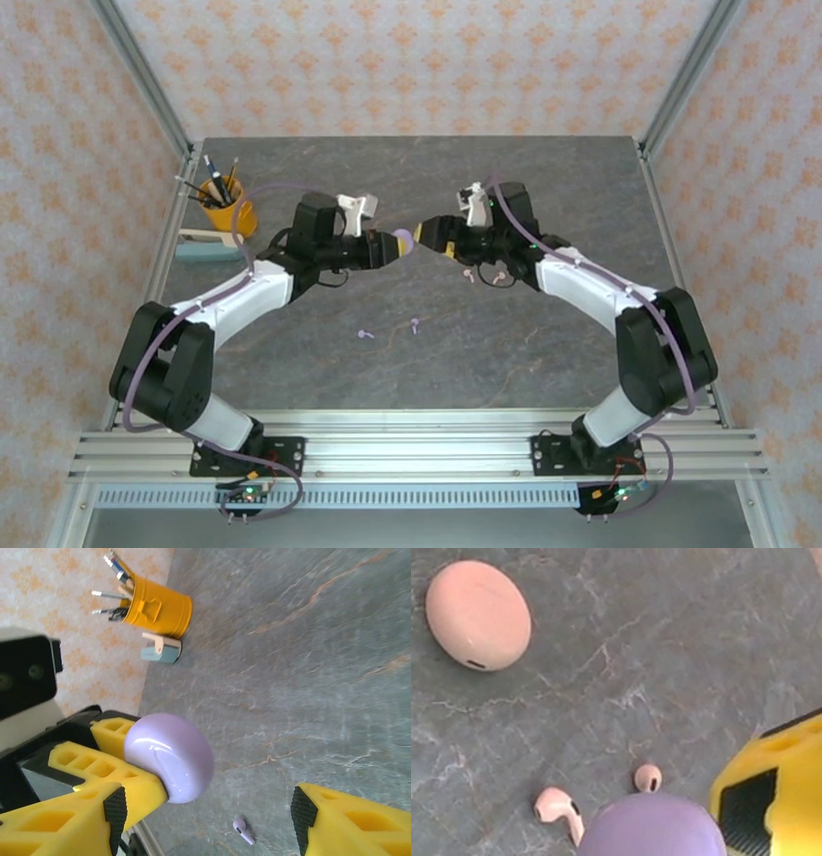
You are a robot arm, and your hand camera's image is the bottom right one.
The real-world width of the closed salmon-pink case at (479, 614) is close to 1.9 in.
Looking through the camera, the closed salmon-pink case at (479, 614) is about 10.9 in away.
